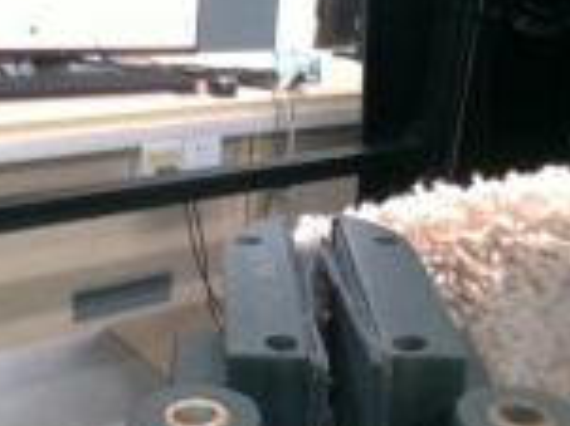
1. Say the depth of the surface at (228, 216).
64.2 in from the camera.
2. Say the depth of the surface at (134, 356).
81.8 in from the camera.
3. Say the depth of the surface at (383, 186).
55.8 in from the camera.
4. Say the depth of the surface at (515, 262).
5.7 in from the camera.
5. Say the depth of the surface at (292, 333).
3.4 in from the camera.
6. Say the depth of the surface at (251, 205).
64.8 in from the camera.
